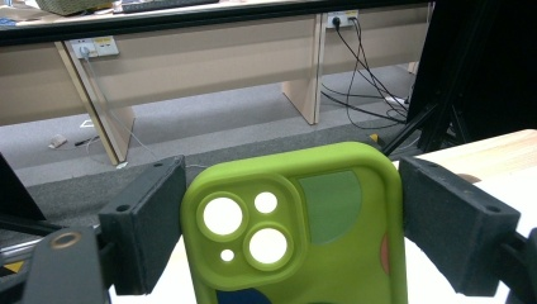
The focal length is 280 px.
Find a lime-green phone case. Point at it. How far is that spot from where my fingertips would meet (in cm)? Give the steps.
Where the fingertips would meet: at (291, 170), depth ≈ 11.4 cm
Lime-green phone case: at (291, 214), depth ≈ 8.9 cm
Forward = object depth - fingertip depth = 8.9 - 11.4 = -2.5 cm
Right of the fingertips ≈ -0.2 cm
Down from the fingertips ≈ 1.3 cm
Total distance = √(forward² + right² + down²) = √((-2.5)² + (-0.2)² + 1.3²) = 2.8 cm
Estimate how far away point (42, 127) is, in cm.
190.3
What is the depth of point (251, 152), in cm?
158.3
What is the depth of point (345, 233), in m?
0.092
